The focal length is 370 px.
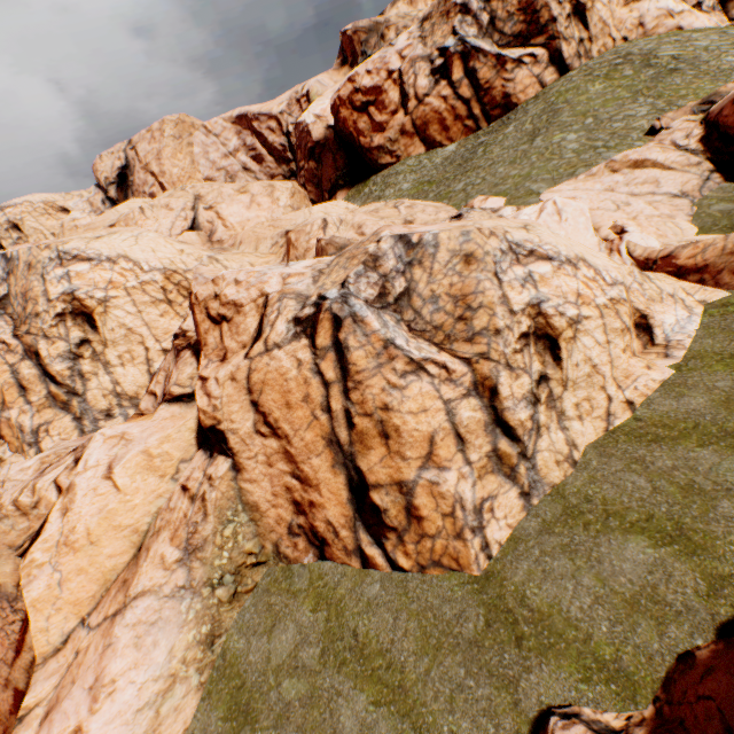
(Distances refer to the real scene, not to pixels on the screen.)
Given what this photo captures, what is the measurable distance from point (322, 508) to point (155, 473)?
24.0ft

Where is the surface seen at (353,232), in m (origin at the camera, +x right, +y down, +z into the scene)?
(-0.90, -9.22, 25.11)

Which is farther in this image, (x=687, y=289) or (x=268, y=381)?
(x=687, y=289)

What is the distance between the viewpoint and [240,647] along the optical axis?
1055 cm

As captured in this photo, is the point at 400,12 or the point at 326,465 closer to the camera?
the point at 326,465

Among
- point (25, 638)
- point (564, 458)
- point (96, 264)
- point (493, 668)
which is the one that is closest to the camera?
point (493, 668)

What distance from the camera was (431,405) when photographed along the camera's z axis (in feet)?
31.6

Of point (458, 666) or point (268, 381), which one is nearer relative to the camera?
point (458, 666)

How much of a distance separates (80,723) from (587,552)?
13.0 m

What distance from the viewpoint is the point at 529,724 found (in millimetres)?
6539

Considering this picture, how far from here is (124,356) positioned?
23.5 m

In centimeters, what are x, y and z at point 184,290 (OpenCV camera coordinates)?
(-1265, -527, 2538)

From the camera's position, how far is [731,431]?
8938 mm

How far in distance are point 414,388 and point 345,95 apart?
1928 inches

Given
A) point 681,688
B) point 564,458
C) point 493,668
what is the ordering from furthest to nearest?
point 564,458 → point 493,668 → point 681,688

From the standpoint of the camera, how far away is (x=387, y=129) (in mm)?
45000

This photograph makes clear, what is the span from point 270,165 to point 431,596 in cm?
7357

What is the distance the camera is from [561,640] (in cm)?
724

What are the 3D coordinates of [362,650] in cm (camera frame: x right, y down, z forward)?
(-10, 691, 893)

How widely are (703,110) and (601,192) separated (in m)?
10.9

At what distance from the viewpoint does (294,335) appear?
37.2ft

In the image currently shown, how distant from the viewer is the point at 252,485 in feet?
39.4

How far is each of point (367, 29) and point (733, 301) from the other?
6734 centimetres
